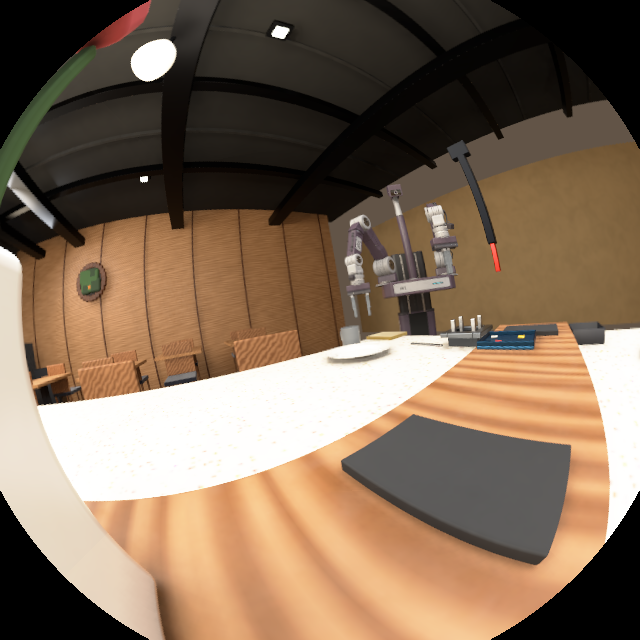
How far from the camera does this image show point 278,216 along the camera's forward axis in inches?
160.21

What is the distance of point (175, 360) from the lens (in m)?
2.297

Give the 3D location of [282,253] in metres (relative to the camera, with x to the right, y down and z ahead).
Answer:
(-0.819, -1.452, 4.574)

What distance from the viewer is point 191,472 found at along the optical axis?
0.706ft

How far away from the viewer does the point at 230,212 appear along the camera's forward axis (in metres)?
3.973

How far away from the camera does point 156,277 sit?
10.516ft

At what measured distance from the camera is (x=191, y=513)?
3.92 inches

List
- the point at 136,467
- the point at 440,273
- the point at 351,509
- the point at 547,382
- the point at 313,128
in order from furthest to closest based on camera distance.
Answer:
the point at 313,128
the point at 440,273
the point at 136,467
the point at 547,382
the point at 351,509

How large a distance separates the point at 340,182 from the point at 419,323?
3237 mm

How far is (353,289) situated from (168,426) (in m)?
0.909

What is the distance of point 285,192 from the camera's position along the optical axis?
3801 millimetres

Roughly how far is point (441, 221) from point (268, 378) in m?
0.908

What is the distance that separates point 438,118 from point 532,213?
291.7cm

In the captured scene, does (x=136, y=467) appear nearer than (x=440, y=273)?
Yes

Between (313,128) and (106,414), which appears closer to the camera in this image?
(106,414)

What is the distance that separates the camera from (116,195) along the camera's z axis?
6.698 feet

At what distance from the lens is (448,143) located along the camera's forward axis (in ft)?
7.615

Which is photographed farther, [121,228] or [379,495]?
[121,228]

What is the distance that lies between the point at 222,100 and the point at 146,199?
2359mm

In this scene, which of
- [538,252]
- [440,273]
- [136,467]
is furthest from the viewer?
[538,252]

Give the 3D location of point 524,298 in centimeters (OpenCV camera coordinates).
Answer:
(434.7, -45.7, 318.3)

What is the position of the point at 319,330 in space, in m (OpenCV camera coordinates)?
(-0.011, 0.239, 4.965)

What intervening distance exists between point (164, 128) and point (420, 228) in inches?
233.10
